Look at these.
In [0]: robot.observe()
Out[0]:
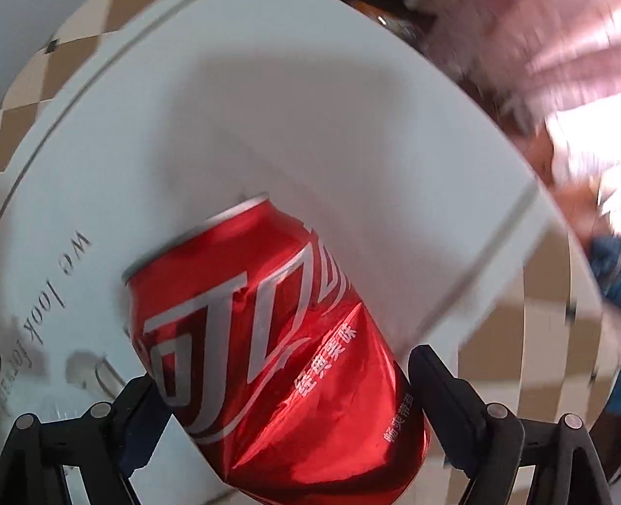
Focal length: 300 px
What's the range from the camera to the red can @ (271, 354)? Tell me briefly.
Close to 7.4 cm.
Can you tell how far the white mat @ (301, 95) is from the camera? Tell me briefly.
It's 12.6 cm away.
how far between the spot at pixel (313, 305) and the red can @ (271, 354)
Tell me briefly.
I get 1.8 cm.
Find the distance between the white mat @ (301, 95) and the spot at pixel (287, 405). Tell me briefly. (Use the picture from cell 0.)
12.5 cm
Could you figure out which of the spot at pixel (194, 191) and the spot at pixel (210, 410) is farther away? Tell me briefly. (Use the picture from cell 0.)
The spot at pixel (194, 191) lies farther out.
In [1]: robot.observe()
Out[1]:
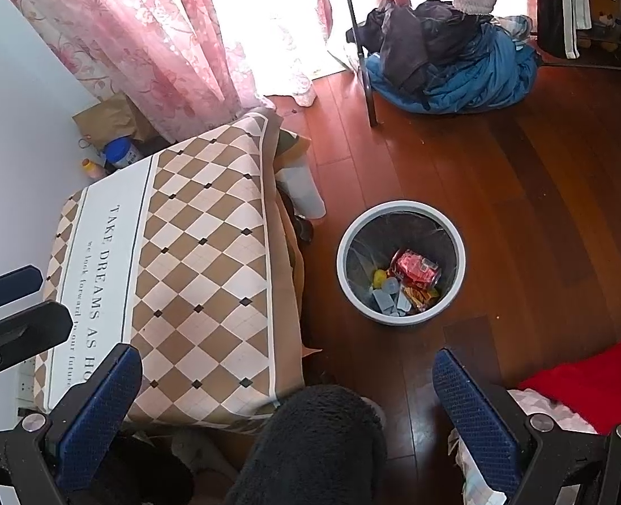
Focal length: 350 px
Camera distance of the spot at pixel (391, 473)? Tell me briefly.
69.1 cm.
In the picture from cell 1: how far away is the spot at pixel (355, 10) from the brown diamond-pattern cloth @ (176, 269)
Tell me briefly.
Around 106.6 cm, point to point.
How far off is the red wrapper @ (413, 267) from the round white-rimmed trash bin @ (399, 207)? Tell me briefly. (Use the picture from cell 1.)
Estimated: 14.6 cm.
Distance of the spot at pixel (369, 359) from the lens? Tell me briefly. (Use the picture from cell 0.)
I'd estimate 8.7 cm.
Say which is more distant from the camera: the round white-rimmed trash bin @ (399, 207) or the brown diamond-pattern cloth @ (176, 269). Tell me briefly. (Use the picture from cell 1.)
I think the round white-rimmed trash bin.
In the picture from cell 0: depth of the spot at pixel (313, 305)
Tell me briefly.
The spot at pixel (313, 305) sits about 8.1 cm away.
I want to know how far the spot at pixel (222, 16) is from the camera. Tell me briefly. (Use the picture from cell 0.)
I'd estimate 12.3 cm.
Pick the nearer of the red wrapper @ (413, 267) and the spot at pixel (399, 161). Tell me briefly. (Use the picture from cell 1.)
Closer: the red wrapper @ (413, 267)
